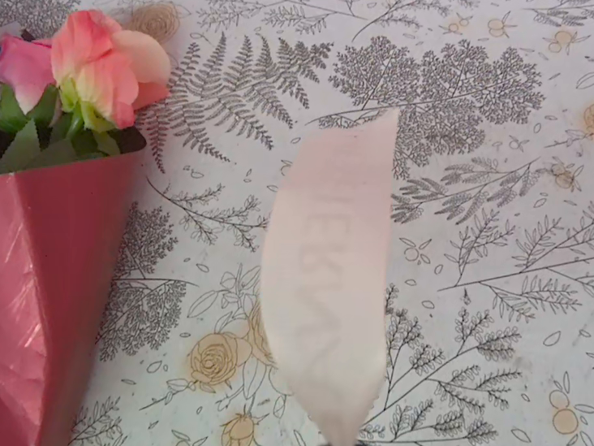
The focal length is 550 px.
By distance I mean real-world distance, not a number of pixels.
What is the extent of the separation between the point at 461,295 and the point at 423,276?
0.023 metres

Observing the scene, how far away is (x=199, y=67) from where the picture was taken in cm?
39.3

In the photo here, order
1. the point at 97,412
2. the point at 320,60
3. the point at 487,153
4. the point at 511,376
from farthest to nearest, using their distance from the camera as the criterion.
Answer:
the point at 320,60 → the point at 487,153 → the point at 97,412 → the point at 511,376

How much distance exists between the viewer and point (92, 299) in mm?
295

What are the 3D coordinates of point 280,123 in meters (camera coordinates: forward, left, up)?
(0.367, 0.010, 0.064)

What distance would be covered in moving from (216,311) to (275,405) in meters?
0.061

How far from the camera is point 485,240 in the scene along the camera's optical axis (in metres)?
0.321

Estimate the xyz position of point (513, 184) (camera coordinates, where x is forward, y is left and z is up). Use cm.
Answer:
(33.1, -13.6, 2.4)

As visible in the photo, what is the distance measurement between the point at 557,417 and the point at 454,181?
135 millimetres

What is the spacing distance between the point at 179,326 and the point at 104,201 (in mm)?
82

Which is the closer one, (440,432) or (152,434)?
(440,432)

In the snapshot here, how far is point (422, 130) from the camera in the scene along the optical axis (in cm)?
35.2

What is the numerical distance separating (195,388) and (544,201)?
9.00 inches

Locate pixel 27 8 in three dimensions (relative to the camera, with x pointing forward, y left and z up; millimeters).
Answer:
(433, 207, 158)

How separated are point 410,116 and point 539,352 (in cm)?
15.7

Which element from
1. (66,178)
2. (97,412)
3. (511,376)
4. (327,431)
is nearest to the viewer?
(327,431)

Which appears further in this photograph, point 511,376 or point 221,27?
point 221,27

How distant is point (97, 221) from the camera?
29.2cm

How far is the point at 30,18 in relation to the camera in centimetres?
42.9

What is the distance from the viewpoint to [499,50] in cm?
36.6

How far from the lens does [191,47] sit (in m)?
0.401

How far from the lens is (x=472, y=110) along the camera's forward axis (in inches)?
13.86

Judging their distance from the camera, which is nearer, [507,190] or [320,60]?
[507,190]
